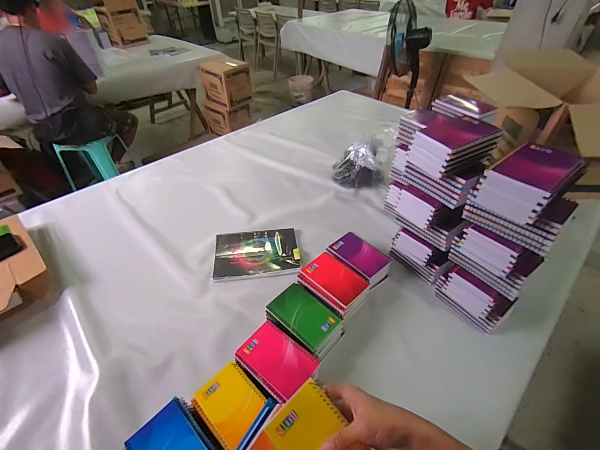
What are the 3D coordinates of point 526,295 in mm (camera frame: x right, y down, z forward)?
(500, 156, 651)

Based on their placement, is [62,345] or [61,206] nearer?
[62,345]

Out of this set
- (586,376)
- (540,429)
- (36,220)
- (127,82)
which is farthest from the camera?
(127,82)

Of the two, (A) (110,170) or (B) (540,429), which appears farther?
(A) (110,170)

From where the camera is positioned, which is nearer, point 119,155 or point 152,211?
point 152,211

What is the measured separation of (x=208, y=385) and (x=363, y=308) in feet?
1.146

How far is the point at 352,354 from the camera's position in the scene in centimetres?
57.4

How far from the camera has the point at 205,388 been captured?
49.8cm

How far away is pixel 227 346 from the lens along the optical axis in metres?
0.599

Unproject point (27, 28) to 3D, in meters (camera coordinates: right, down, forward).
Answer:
(-1.249, -0.902, 1.349)

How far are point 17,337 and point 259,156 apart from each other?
83.8 cm

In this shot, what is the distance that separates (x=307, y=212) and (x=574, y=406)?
1455 mm

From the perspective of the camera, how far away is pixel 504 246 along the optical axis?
0.476m

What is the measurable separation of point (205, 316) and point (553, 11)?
1746 millimetres

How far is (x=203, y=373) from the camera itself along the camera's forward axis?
0.560m

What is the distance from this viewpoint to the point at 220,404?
48.1 cm

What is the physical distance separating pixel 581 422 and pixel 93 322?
185.2 cm

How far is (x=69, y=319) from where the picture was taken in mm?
633

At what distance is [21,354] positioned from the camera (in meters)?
0.591

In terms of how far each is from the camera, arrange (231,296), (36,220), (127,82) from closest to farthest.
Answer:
(231,296) < (36,220) < (127,82)

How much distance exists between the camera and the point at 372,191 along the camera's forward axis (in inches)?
37.00

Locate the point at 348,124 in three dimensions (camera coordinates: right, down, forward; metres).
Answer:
(0.229, -0.472, 1.382)

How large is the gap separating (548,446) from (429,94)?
2.189m
